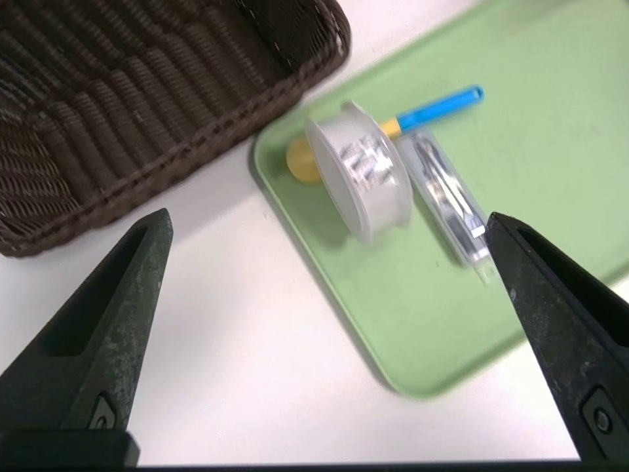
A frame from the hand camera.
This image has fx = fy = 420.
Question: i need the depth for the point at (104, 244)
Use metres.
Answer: 0.377 metres.

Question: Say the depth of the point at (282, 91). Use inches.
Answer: 11.5 inches.

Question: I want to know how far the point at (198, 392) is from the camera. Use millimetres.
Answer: 348 millimetres.

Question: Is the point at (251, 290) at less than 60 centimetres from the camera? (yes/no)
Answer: Yes.

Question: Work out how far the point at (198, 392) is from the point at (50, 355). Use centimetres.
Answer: 30.3 centimetres.

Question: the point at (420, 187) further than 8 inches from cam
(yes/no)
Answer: Yes.

